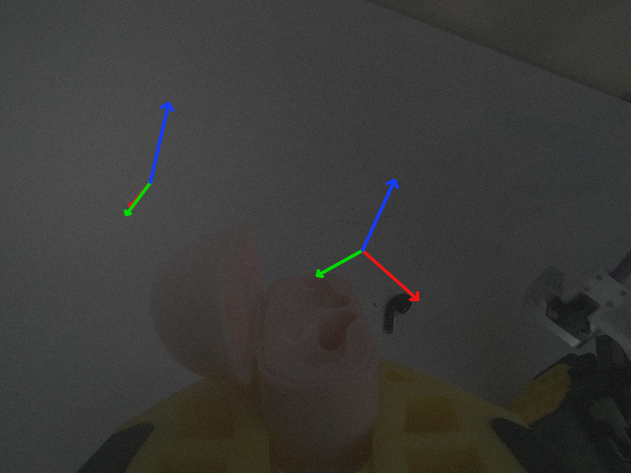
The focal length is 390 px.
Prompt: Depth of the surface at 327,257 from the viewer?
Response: 29cm

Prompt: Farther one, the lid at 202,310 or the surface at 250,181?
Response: the surface at 250,181

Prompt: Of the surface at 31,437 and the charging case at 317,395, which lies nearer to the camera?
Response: the charging case at 317,395

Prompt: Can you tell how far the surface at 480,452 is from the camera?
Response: 6cm

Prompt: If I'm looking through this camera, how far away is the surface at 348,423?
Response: 7cm

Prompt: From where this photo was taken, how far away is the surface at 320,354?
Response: 7cm

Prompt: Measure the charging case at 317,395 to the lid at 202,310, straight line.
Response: 2cm

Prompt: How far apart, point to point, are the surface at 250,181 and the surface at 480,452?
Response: 25cm

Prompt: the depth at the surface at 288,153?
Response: 31cm

